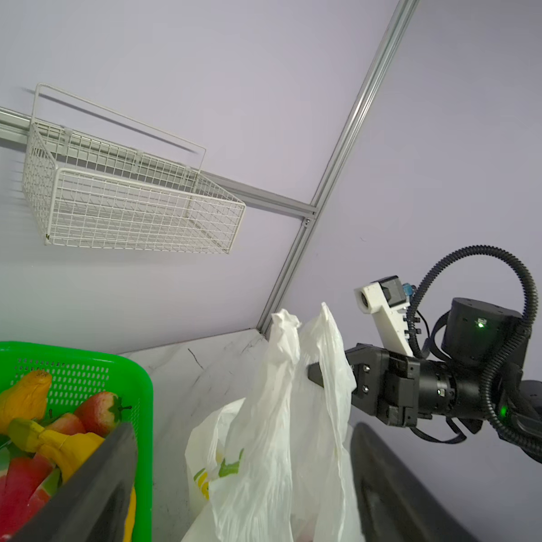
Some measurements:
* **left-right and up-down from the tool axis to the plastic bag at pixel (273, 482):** right 2 centimetres, then down 12 centimetres
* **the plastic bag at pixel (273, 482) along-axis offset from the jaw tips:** 6 centimetres
